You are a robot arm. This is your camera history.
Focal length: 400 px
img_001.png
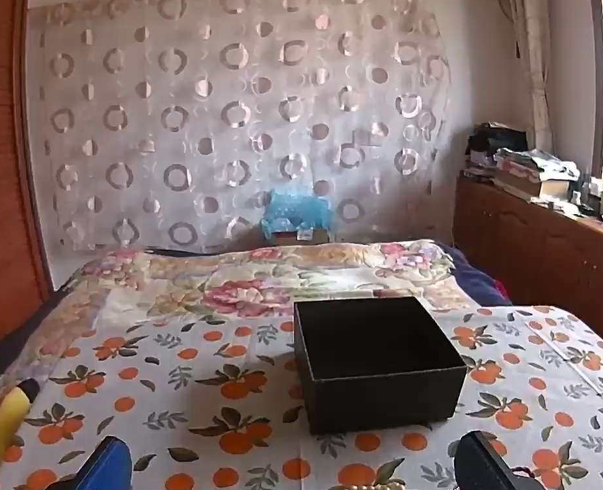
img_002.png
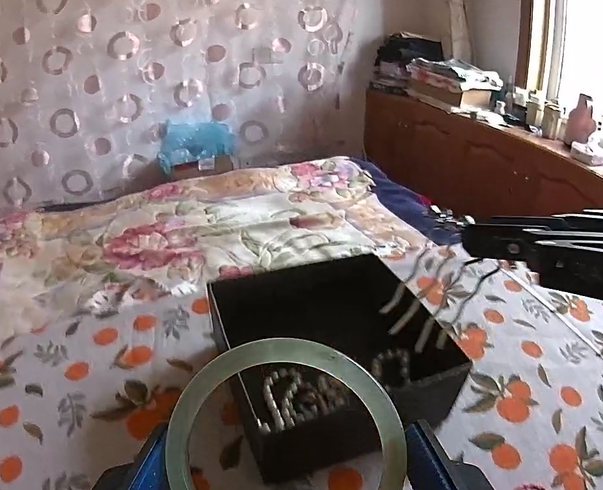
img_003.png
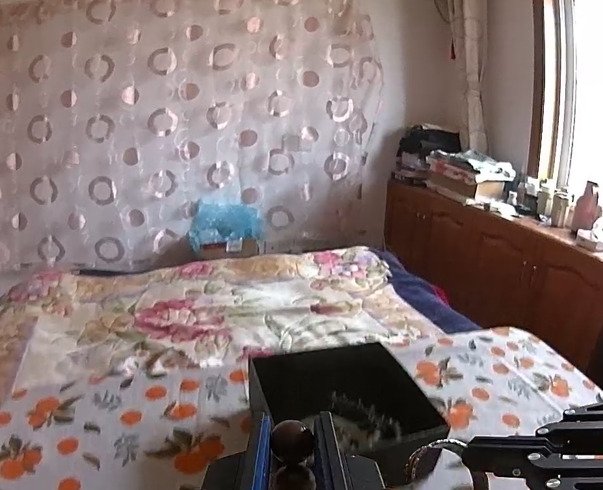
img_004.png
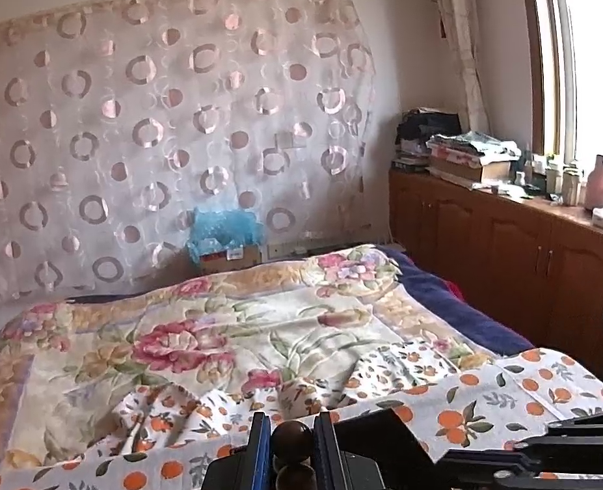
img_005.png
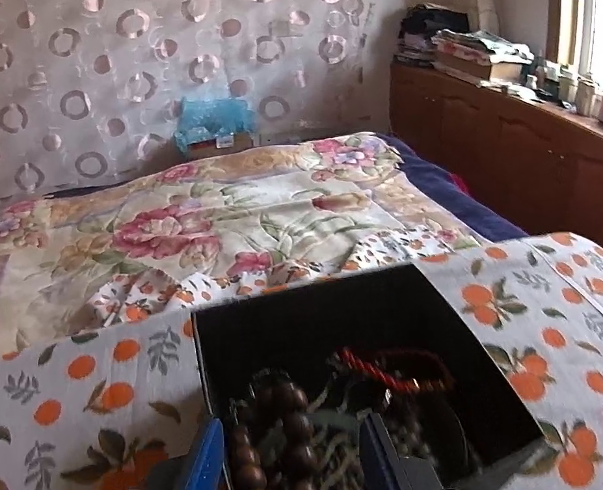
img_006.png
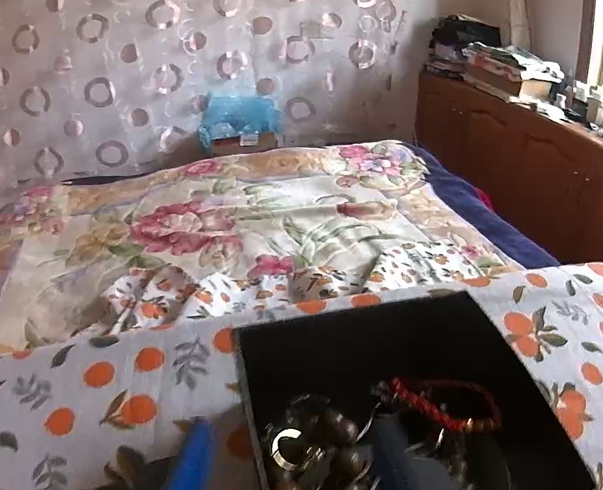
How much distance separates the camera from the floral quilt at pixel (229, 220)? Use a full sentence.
Seen from the camera, the floral quilt at pixel (229, 220) lies at a depth of 0.98 m.
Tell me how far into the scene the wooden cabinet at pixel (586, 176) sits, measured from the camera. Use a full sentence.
The distance from the camera to the wooden cabinet at pixel (586, 176) is 1.14 m.
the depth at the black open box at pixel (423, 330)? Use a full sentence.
The camera sees the black open box at pixel (423, 330) at a depth of 0.20 m.
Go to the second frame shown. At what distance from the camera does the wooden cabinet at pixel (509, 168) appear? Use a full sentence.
The wooden cabinet at pixel (509, 168) lies at roughly 1.41 m from the camera.
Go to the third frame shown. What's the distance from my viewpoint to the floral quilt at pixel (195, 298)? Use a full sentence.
The floral quilt at pixel (195, 298) is at a depth of 1.24 m.
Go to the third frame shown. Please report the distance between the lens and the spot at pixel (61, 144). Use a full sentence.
The spot at pixel (61, 144) lies at roughly 1.72 m from the camera.
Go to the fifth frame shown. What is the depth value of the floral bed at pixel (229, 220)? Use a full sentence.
In camera coordinates, the floral bed at pixel (229, 220) has a depth of 0.99 m.
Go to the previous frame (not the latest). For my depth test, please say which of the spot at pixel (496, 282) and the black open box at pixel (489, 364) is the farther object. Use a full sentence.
Of the pair the spot at pixel (496, 282) and the black open box at pixel (489, 364), the one farther out is the spot at pixel (496, 282).
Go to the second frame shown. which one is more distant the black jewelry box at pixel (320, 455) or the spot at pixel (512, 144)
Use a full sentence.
Comparing how far the black jewelry box at pixel (320, 455) and the spot at pixel (512, 144) are from the camera, the farther is the spot at pixel (512, 144).
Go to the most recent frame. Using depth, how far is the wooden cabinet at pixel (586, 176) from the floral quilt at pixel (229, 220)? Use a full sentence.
From the wooden cabinet at pixel (586, 176) to the floral quilt at pixel (229, 220) it is 1.20 m.
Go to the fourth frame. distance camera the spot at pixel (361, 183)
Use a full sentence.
The spot at pixel (361, 183) sits 2.22 m from the camera.
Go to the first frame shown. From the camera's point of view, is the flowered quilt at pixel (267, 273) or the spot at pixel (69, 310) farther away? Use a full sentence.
Of the spot at pixel (69, 310) and the flowered quilt at pixel (267, 273), the one farther from the camera is the flowered quilt at pixel (267, 273).
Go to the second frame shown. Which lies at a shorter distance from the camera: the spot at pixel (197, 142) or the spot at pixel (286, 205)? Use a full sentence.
Comparing the spot at pixel (197, 142) and the spot at pixel (286, 205), the smaller distance from the camera belongs to the spot at pixel (286, 205).
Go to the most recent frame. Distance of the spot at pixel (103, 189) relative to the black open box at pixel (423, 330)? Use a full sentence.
The Euclidean distance from the black open box at pixel (423, 330) to the spot at pixel (103, 189) measures 1.19 m.
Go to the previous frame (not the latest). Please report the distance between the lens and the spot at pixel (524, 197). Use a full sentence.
The spot at pixel (524, 197) is at a depth of 1.41 m.
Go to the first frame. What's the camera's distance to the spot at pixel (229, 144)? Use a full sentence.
Measured from the camera, the spot at pixel (229, 144) is 2.07 m away.
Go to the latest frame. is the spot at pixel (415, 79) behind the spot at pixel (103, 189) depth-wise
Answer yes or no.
Yes
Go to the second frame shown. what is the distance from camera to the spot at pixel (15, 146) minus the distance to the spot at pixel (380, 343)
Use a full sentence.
Relative to the spot at pixel (380, 343), the spot at pixel (15, 146) is further back by 1.27 m.
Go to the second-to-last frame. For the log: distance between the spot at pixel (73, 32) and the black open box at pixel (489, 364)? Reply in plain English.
Straight-line distance, the spot at pixel (73, 32) to the black open box at pixel (489, 364): 1.97 m.
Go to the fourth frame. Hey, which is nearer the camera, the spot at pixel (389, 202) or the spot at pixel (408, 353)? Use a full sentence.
Measured from the camera, the closer of the spot at pixel (389, 202) and the spot at pixel (408, 353) is the spot at pixel (408, 353).
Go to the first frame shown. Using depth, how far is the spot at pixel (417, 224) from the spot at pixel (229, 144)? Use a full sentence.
The real-world distance between the spot at pixel (417, 224) and the spot at pixel (229, 144) is approximately 1.16 m.
